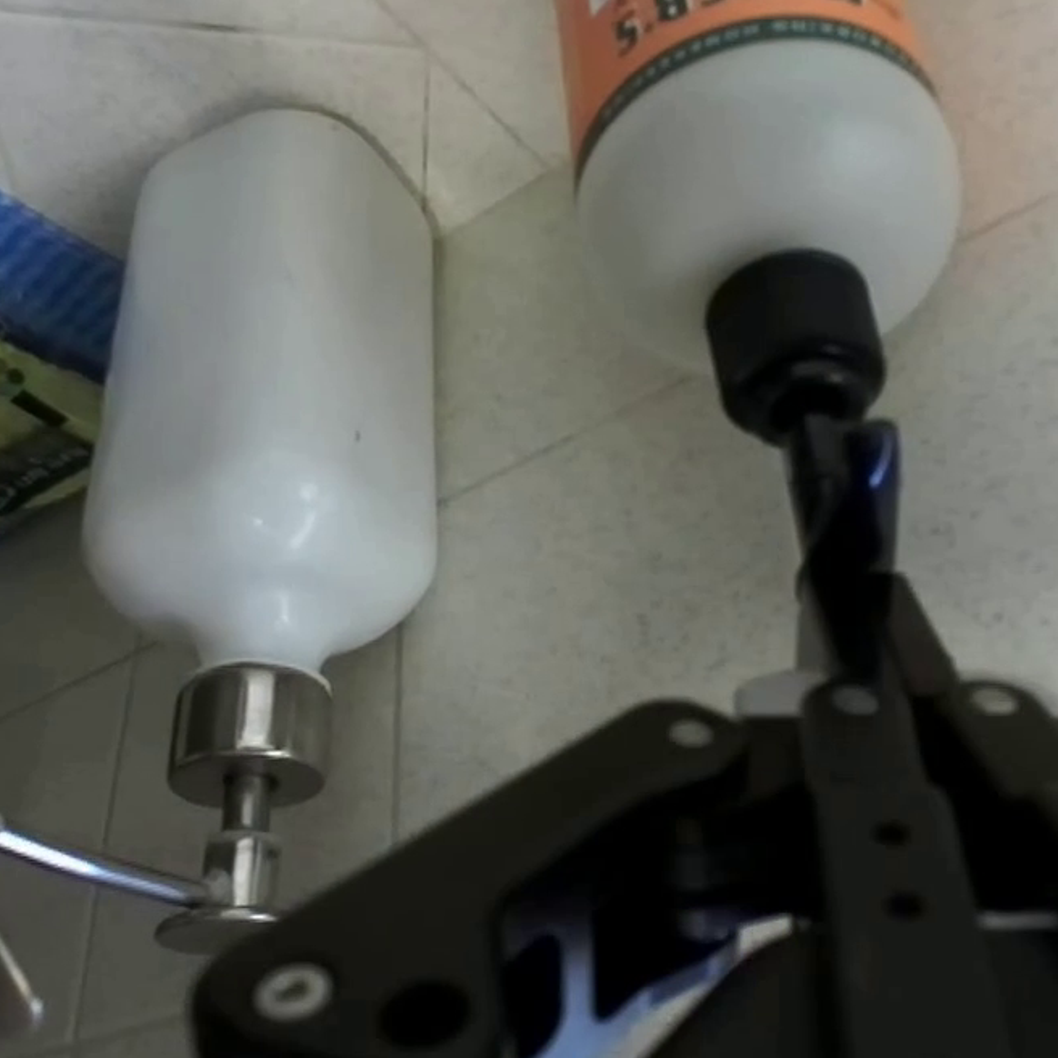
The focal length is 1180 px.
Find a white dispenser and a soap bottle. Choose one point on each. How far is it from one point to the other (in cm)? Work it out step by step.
White dispenser: pixel (262, 500), depth ≈ 24.3 cm
Soap bottle: pixel (763, 145), depth ≈ 18.5 cm
Offset in the image plane ≈ 11.1 cm
Depth offset = 24.3 - 18.5 = 5.8 cm
Distance = √(offset in the image plane² + depth offset²) = √(11.1² + 5.8²) = 12.5 cm
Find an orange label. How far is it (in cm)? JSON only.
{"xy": [663, 0], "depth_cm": 19.9}
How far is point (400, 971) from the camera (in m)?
0.087
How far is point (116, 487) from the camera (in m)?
0.252
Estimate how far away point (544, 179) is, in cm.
32.8
